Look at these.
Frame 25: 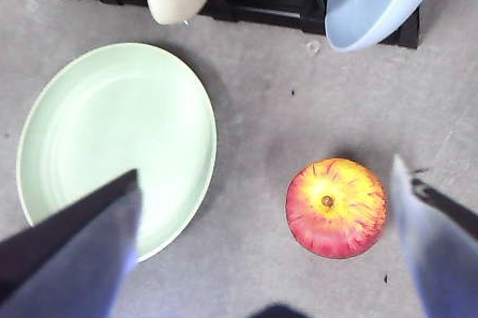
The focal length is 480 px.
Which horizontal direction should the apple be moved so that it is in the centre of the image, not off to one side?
Left
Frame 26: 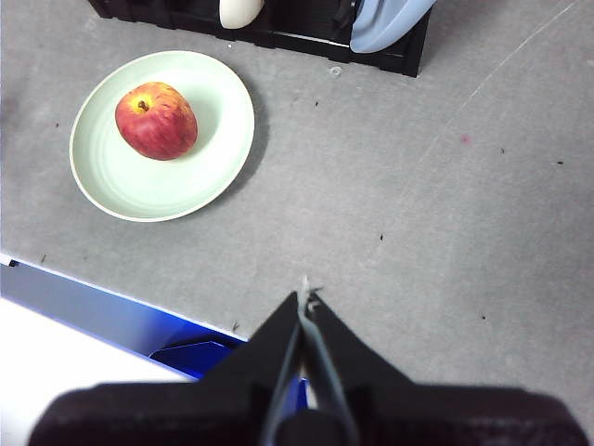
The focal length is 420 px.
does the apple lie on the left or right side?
Left
